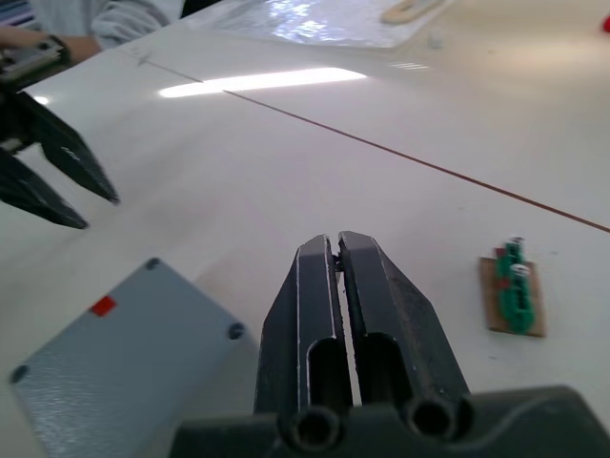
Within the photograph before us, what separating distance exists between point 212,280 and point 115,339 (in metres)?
0.087

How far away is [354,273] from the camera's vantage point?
7.7cm

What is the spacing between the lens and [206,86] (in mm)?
437

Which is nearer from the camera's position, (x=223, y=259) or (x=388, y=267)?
(x=388, y=267)

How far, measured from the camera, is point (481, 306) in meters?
0.193

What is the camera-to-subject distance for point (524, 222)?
231 mm

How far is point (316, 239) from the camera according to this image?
95 mm

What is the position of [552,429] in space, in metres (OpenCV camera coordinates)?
(0.031, 0.025, 0.046)

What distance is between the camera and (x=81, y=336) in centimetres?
14.2

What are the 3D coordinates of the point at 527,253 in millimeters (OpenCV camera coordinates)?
(129, 15, 214)

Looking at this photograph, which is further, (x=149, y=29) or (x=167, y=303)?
(x=149, y=29)

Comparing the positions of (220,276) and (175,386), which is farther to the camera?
(220,276)

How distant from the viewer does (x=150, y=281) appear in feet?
0.525

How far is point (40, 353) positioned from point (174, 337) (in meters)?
0.051

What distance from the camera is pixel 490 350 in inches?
6.93

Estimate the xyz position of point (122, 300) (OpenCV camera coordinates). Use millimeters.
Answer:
(-77, 30, 154)

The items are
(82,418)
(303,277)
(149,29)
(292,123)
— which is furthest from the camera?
(149,29)

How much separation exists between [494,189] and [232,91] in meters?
0.298

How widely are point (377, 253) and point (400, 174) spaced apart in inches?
8.21

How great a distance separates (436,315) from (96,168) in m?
0.189

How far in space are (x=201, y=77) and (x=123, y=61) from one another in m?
0.171

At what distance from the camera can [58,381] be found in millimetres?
130

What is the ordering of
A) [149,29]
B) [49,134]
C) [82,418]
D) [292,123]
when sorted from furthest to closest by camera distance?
1. [149,29]
2. [292,123]
3. [49,134]
4. [82,418]
